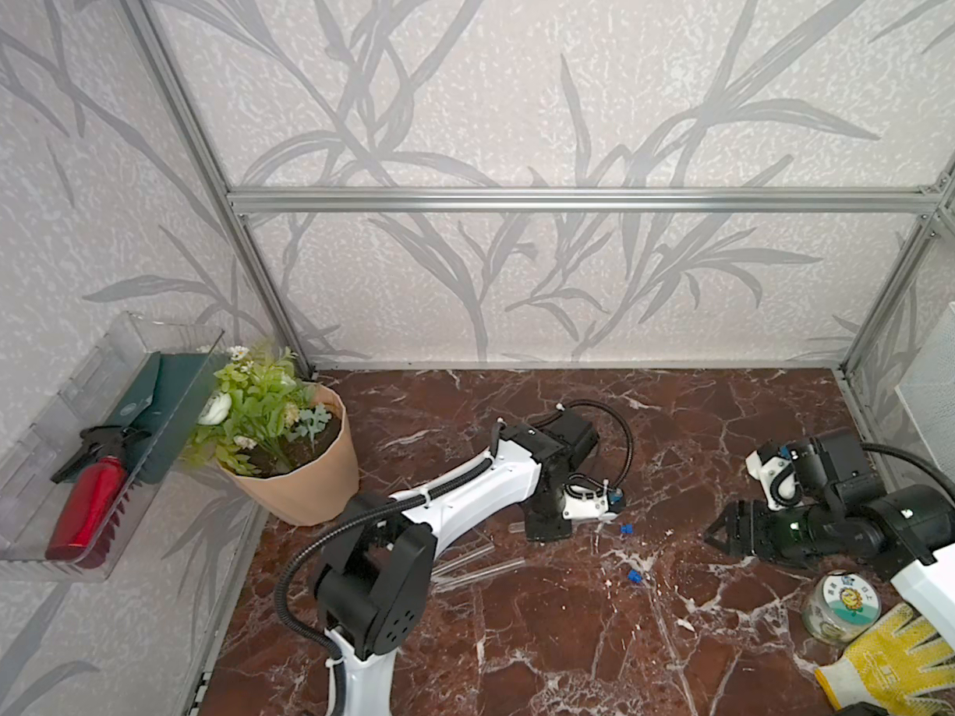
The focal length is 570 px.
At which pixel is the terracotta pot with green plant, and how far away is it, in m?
(288, 446), 0.954 m
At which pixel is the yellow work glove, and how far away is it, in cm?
(880, 668), 83.3 cm
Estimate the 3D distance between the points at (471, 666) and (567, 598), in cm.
17.6
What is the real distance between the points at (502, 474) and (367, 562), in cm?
15.9
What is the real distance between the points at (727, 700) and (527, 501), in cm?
40.4
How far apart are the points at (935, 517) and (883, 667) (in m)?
0.46
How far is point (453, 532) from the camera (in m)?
0.56
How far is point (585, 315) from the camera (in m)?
1.18
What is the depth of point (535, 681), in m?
0.83
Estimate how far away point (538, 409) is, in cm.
115.8
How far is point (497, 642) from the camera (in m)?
0.86
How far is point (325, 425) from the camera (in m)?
0.94
